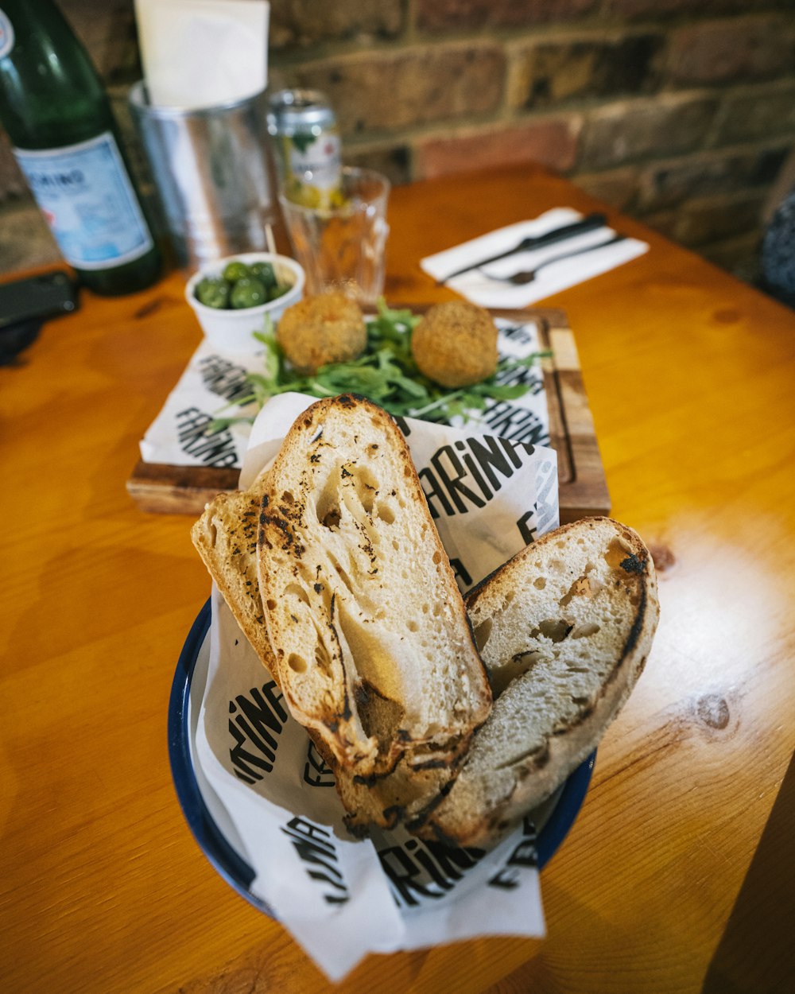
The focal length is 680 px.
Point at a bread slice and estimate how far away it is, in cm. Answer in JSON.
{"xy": [366, 600], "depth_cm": 31.2}
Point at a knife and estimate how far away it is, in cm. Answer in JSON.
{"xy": [537, 242], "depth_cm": 59.4}
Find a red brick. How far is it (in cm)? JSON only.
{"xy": [409, 86], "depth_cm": 65.7}
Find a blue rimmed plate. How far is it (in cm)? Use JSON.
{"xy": [213, 814], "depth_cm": 24.6}
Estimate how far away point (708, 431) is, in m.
0.46
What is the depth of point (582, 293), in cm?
57.0
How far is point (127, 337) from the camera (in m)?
0.54
